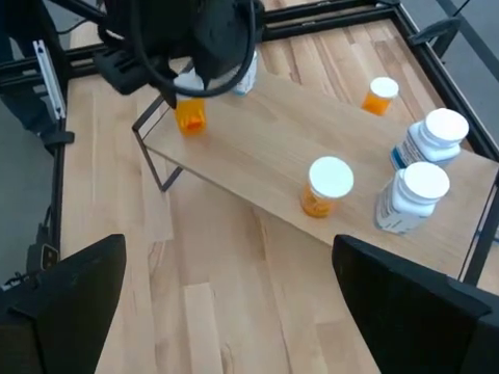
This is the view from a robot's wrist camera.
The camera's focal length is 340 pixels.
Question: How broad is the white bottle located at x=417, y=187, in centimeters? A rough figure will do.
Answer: 5

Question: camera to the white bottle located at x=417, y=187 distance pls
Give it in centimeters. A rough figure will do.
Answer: 31

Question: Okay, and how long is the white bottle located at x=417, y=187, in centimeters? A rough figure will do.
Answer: 9

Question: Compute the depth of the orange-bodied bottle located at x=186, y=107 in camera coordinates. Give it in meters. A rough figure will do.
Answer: 0.42

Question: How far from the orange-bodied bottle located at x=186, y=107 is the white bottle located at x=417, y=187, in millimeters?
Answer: 264

